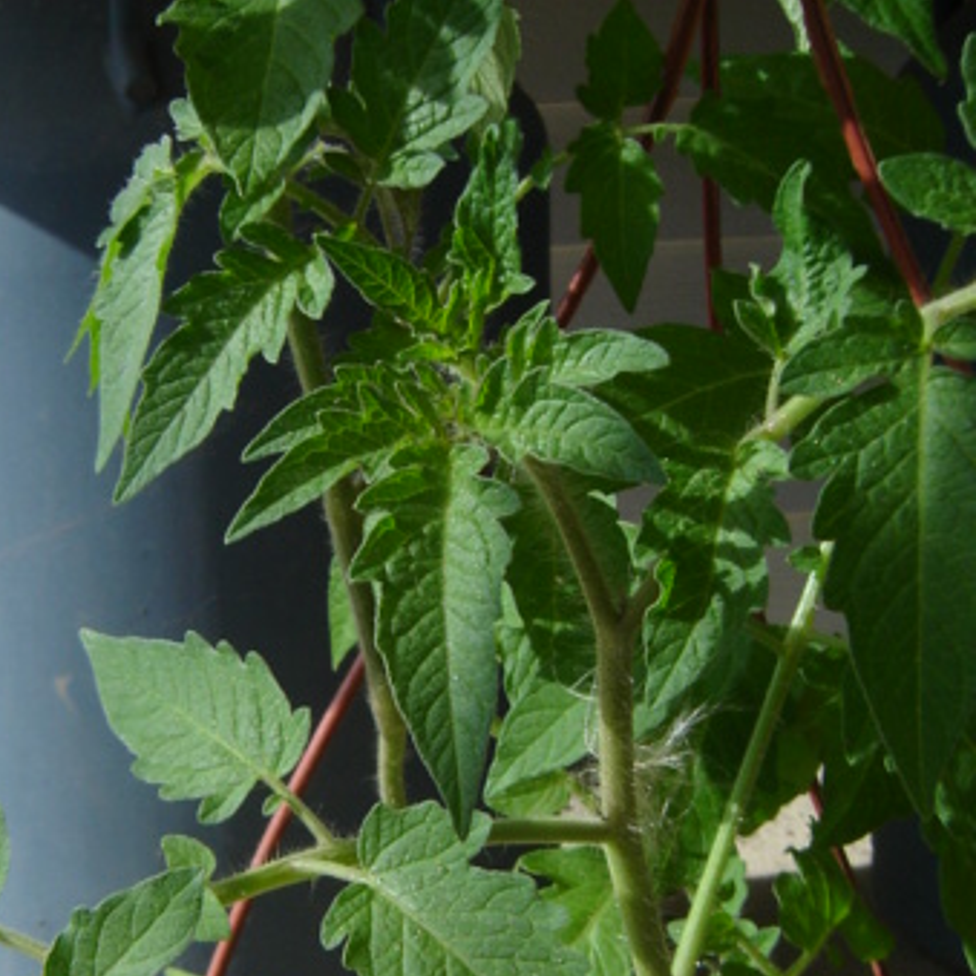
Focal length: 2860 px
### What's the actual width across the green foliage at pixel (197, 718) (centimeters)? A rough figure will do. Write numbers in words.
Four centimetres.

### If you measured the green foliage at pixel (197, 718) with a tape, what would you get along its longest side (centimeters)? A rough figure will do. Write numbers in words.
Six centimetres.

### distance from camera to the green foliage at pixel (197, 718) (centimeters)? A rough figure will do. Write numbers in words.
Seventy-four centimetres.

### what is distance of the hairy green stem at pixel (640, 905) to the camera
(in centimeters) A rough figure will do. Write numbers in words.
Sixty-nine centimetres.

